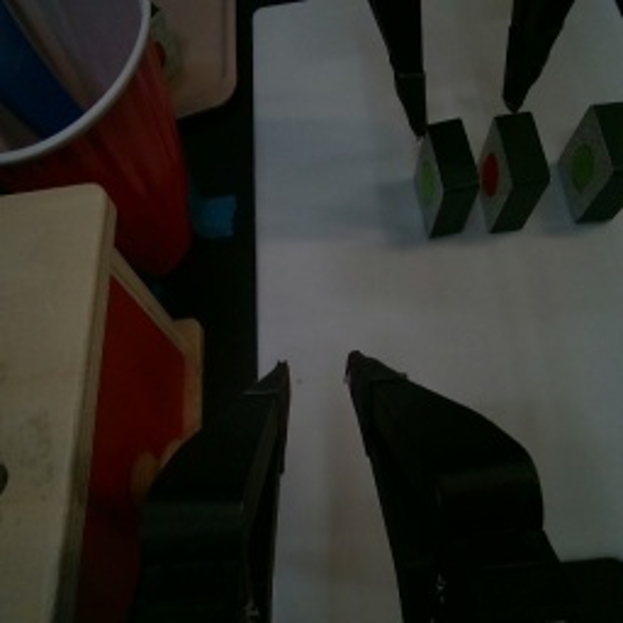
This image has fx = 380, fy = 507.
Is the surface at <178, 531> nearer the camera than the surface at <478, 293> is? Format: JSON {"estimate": true}
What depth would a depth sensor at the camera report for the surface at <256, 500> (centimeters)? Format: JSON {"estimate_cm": 8.1}
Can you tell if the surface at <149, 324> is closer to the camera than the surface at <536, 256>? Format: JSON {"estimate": true}
